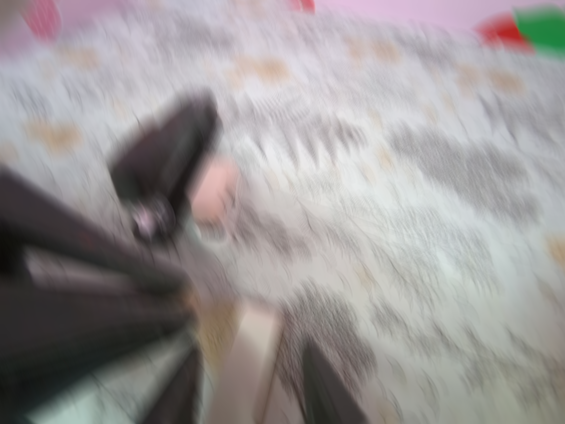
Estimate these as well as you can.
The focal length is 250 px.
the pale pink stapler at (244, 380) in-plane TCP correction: Left: 0.2 cm, down: 2.5 cm.
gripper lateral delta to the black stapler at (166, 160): Left: 5.7 cm.
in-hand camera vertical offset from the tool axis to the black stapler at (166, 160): Up: 4.1 cm.
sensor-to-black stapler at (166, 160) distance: 17.2 cm.
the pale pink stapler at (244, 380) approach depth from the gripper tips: 0.5 cm.
